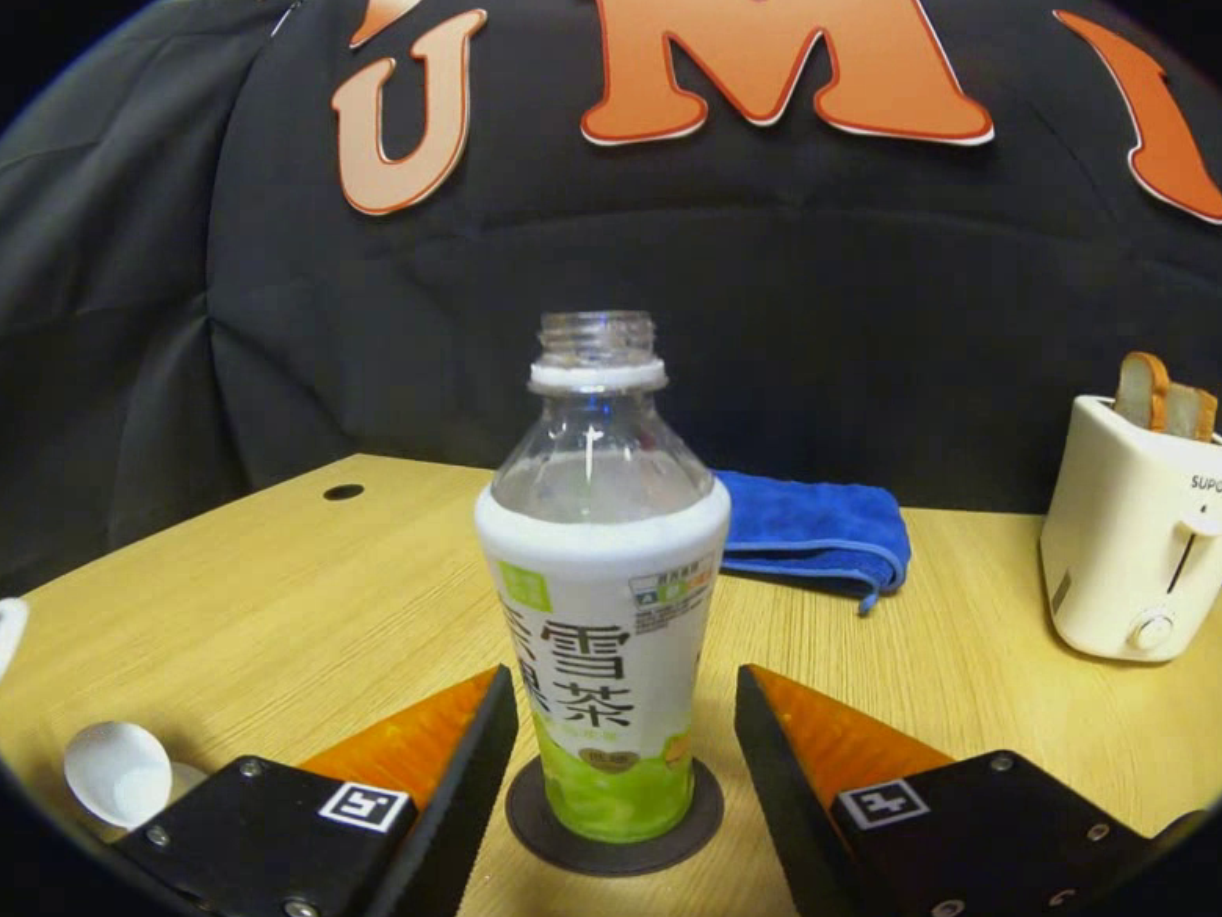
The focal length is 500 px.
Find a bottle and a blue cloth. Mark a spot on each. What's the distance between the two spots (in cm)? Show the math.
Bottle: at (605, 500), depth ≈ 8.3 cm
Blue cloth: at (821, 532), depth ≈ 31.7 cm
Gap across the image ≈ 14.5 cm
Depth gap = 31.7 − 8.3 = 23.4 cm
Straight-line distance = √(gap across the image² + depth gap²) = √(14.5² + 23.4²) = 27.5 cm
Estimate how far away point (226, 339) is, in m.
0.62
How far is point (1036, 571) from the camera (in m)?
0.28
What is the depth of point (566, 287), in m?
0.42
